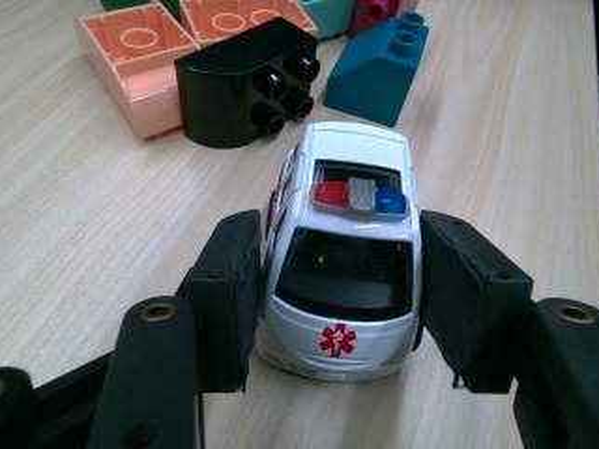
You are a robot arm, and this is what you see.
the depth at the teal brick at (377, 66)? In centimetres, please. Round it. 15 centimetres.
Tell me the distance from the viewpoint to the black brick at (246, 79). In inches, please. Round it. 5 inches.
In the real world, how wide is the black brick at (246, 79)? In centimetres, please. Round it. 4 centimetres.
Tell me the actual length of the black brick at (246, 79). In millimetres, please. 51 millimetres.
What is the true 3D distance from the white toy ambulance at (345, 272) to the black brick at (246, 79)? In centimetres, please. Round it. 8 centimetres.
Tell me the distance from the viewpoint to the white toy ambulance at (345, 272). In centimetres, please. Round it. 9 centimetres.
